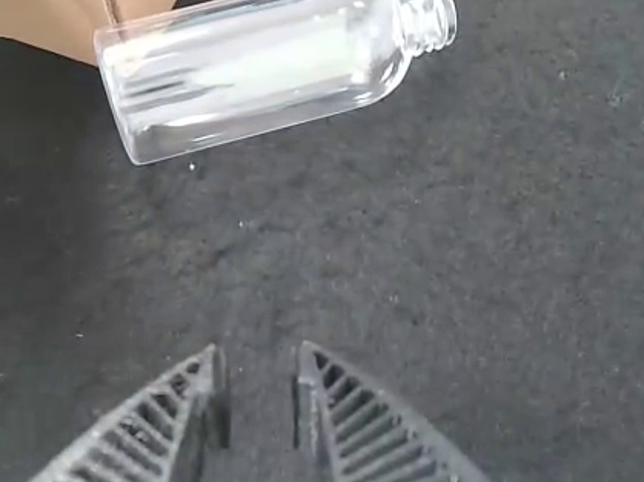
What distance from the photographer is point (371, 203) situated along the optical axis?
22.6 centimetres

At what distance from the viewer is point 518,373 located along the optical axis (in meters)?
0.203

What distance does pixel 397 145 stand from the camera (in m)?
0.236

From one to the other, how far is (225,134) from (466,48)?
0.307 feet

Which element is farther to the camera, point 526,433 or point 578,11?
point 578,11

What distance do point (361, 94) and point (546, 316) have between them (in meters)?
0.091

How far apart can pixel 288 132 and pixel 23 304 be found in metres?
0.101

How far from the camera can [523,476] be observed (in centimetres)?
19.0

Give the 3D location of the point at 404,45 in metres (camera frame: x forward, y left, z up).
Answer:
(0.220, -0.026, 0.060)

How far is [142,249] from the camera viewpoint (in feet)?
0.714

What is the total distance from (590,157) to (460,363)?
8.6cm

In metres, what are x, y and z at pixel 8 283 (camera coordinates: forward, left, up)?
(0.212, 0.097, -0.013)

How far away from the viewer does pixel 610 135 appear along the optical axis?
239 millimetres

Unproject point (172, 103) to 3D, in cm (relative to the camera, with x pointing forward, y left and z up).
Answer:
(21.0, 4.5, 4.1)

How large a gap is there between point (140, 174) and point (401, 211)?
0.285 ft

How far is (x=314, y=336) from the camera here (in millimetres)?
206

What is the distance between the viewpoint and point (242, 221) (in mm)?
222

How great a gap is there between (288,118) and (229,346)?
0.078 m

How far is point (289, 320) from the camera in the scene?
0.209 metres

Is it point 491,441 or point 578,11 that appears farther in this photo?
point 578,11
